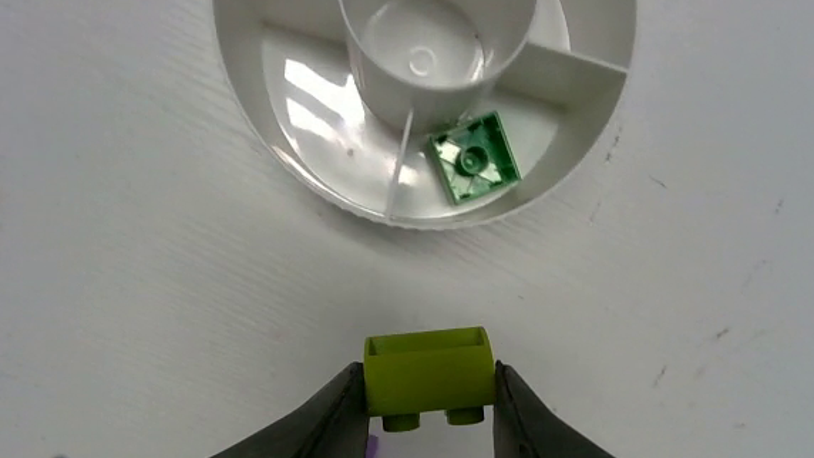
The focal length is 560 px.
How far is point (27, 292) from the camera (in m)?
0.277
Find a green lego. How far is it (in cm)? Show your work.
Pixel: (473, 155)
Opposite edges: (439, 173), (508, 145)
Span in pixels = sqrt((508 - 439)^2 + (173 - 145)^2) = 74 px
Actual span ≈ 3.3 cm
Distance = focal length * actual span / span in pixels = 560 * 3.3 / 74 = 25.0 cm
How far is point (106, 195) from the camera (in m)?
0.273
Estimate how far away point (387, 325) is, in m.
0.302
